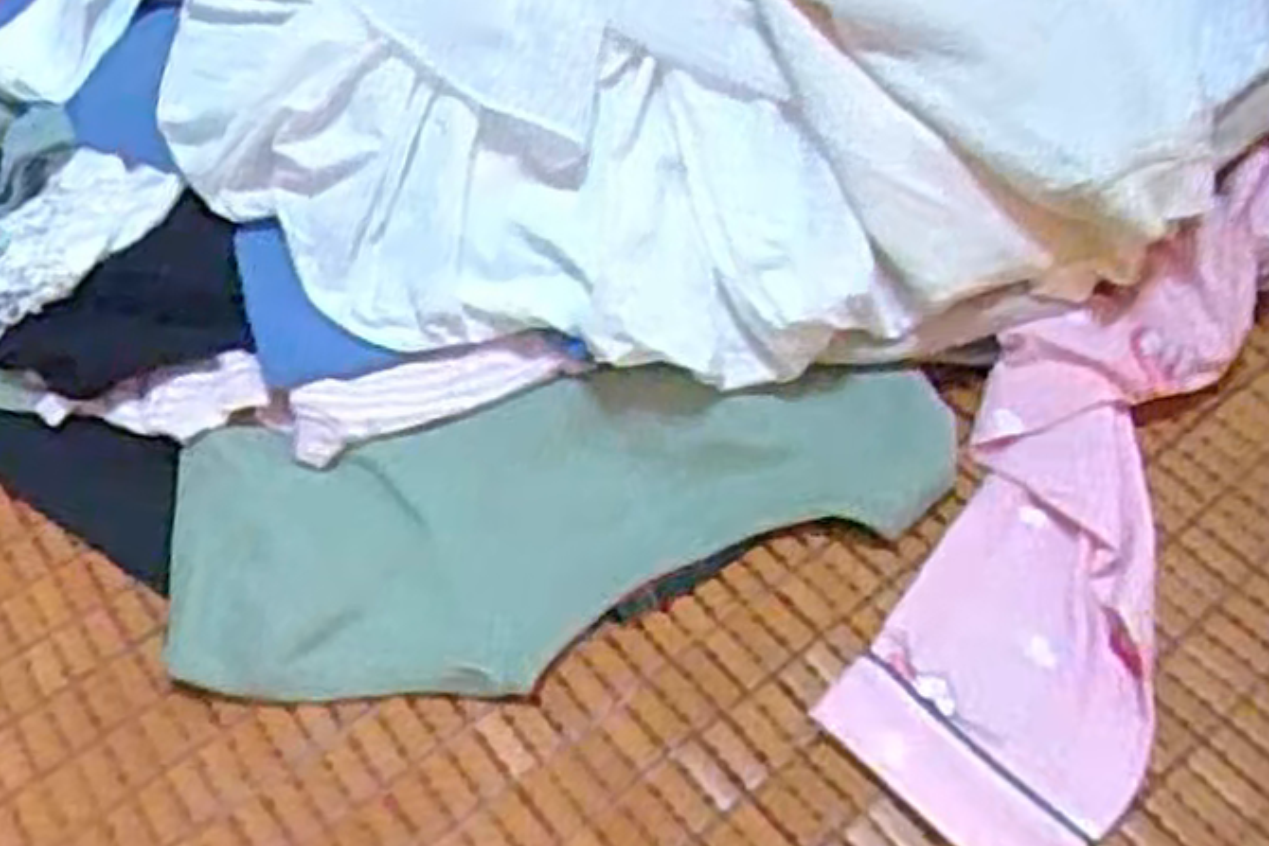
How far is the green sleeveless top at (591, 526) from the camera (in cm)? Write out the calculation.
Opposite edges: (170, 596), (957, 471)
Actual size ≈ 36.2 cm
Size in pixels = √((957 - 170)² + (596 - 471)²) = 797 px
Focal length ≈ 1410 px
Depth = focal length · actual size / size in pixels = 1410 · 36.2 / 797 = 64.0 cm
